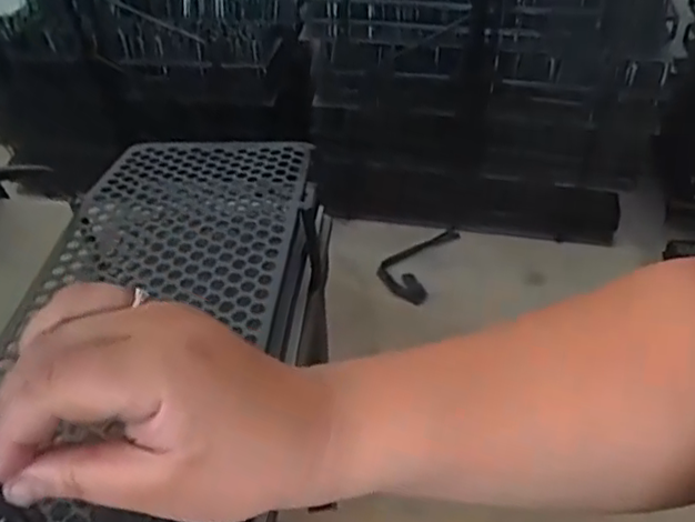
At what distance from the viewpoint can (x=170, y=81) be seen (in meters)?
1.21

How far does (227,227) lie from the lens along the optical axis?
1.422ft

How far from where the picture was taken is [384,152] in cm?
127.1

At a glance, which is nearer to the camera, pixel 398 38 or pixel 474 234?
pixel 398 38

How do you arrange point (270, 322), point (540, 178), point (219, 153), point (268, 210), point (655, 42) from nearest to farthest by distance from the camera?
point (270, 322)
point (268, 210)
point (219, 153)
point (655, 42)
point (540, 178)

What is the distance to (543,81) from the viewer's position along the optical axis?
114.2cm

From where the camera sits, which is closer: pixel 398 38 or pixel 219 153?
pixel 219 153

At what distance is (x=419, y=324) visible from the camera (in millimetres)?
1205

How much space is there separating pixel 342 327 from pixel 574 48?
0.59 metres

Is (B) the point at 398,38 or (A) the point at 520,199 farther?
(A) the point at 520,199

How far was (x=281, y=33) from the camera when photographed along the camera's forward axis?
1.28 m

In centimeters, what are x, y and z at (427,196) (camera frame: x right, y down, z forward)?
(15.2, -12.3, 131.7)

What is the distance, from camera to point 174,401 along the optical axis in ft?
0.78

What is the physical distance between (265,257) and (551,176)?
936 mm

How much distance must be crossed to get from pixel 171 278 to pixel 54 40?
3.247 ft

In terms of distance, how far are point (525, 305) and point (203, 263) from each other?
91.7cm

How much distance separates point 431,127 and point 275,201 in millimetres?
806

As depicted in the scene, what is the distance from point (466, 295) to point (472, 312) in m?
0.03

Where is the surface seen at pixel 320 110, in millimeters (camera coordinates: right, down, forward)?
(-48, -268, 1239)

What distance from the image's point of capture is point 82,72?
123.3 centimetres

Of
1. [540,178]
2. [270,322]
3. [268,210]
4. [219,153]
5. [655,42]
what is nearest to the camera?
[270,322]

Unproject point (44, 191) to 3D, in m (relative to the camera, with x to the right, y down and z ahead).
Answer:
(-0.636, -0.146, 1.461)

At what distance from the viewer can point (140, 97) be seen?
1.25 meters
